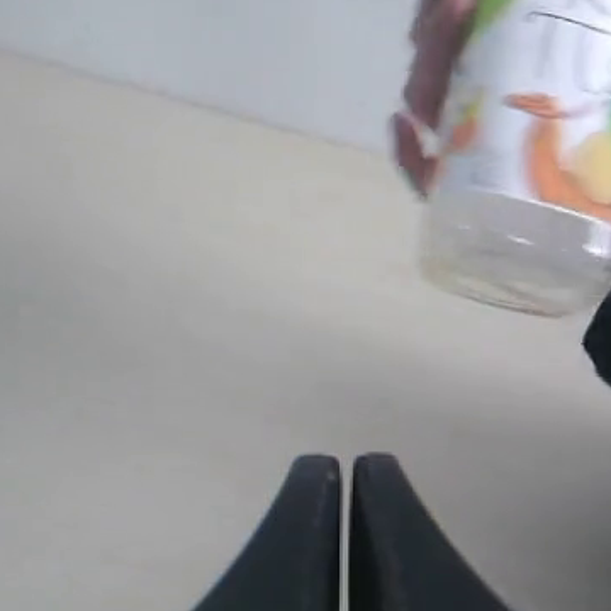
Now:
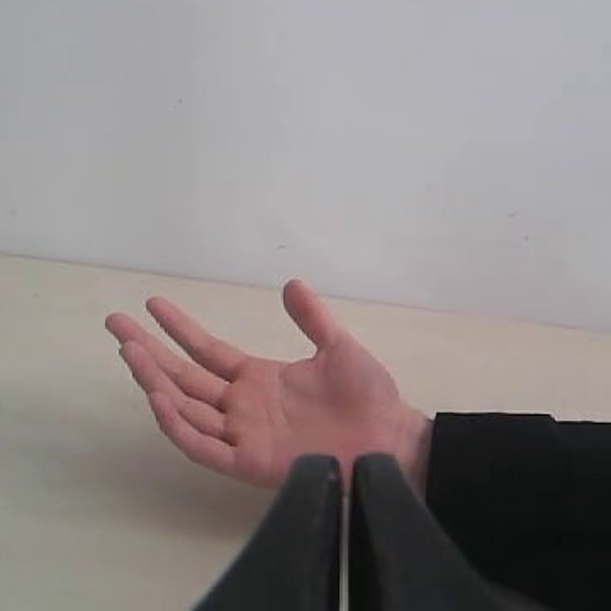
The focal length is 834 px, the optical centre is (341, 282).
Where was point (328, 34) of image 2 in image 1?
out of view
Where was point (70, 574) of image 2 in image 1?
[141, 448]
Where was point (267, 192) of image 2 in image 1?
[356, 54]
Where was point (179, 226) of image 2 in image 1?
[260, 77]
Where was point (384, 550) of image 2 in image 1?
on the gripper
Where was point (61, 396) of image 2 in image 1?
[137, 256]
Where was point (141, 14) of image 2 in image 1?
out of view
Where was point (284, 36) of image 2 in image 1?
out of view
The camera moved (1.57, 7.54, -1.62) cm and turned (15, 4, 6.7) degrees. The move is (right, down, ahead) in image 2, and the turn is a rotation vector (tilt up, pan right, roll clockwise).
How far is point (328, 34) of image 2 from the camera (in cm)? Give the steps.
Same point in image 1: out of view, so can't triangulate
Depth ≈ 63.6 cm
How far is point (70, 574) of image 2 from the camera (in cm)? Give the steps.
Same point in image 1: (141, 448)
Lens distortion: small
Corrected for the turn = (141, 448) rotated by (-15, -4, -6.7) degrees = (92, 729)
Shift in y = 729 - 574 = 155 px
Pixels from centre = 729 - 282 = 447 px
Depth = (focal length * move down - pixels from centre * move ahead) / shift = (834 * 7.54 - 447 * (-1.62)) / 155 = (6288.36 - (-724.14)) / 155 = 7012.5 / 155 = 45.2 cm
